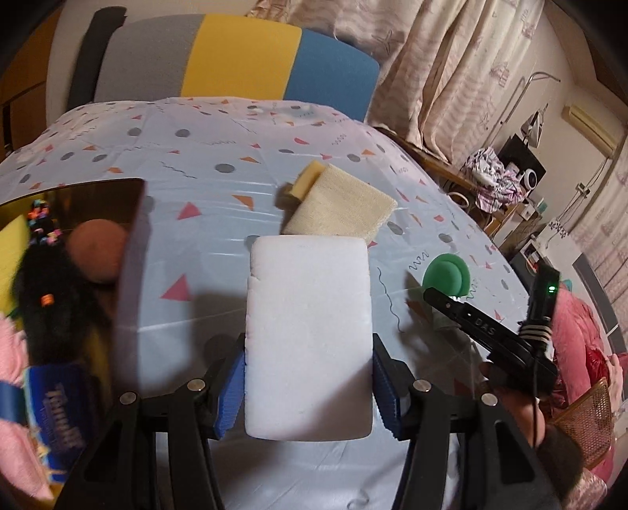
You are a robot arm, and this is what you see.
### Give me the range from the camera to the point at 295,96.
roughly 79.7 cm

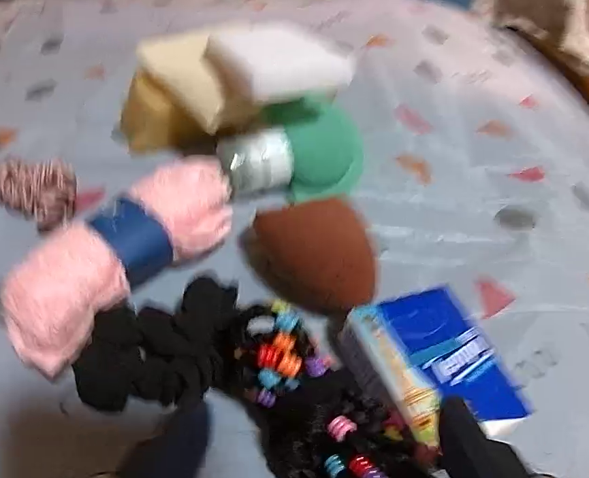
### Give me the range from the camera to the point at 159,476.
roughly 7.6 cm

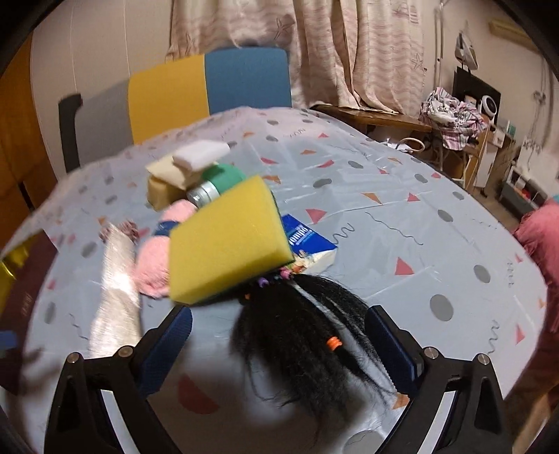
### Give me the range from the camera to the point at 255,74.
roughly 74.6 cm

